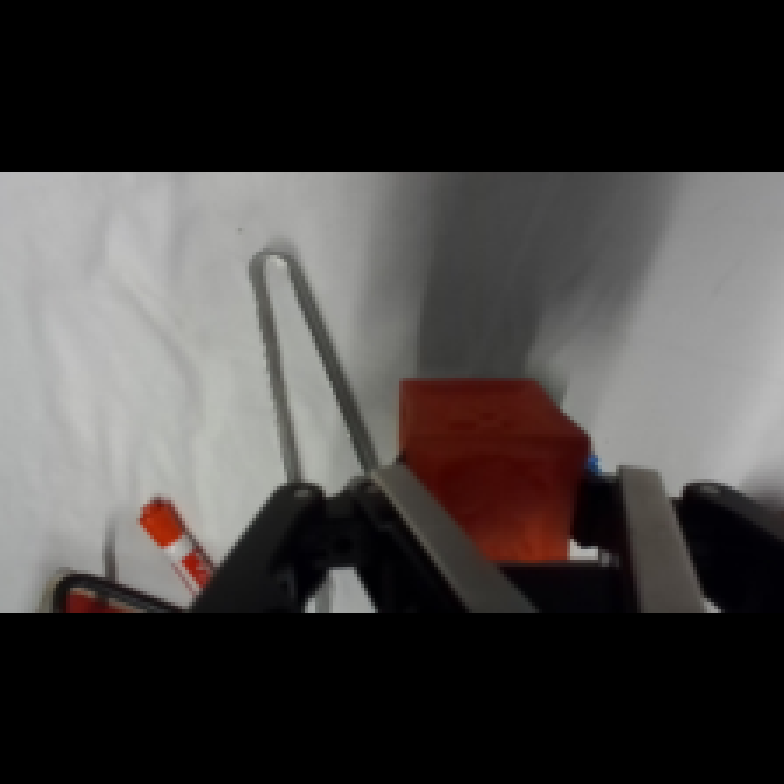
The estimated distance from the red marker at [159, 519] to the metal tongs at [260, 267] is seventeen centimetres.
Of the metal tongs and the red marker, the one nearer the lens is the metal tongs.
